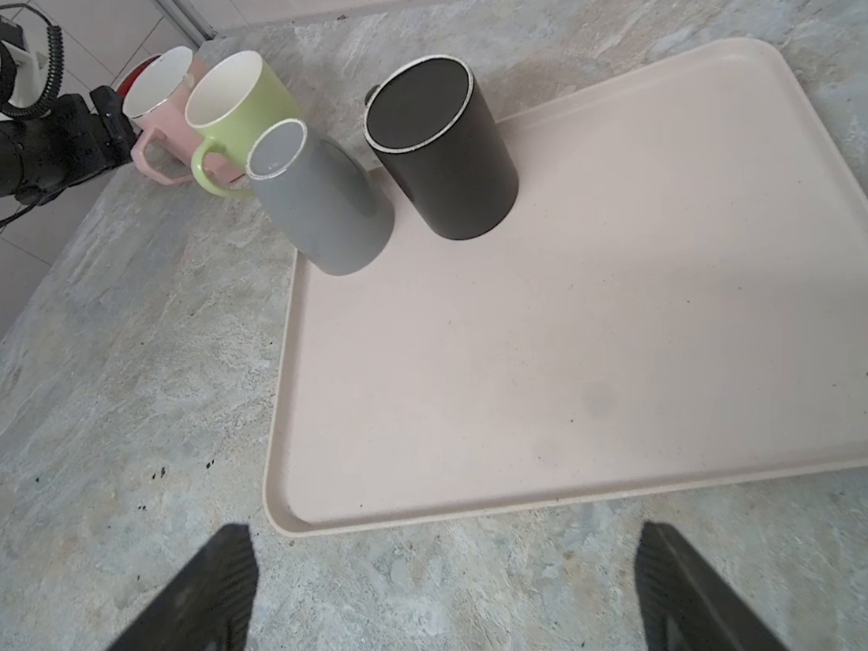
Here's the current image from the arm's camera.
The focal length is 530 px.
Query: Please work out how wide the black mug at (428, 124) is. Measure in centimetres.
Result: 7.5 cm
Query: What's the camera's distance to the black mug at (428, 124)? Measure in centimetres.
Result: 32.8 cm
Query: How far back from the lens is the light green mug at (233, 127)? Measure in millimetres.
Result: 442 mm
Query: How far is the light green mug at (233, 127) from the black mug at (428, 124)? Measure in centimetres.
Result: 20.1 cm
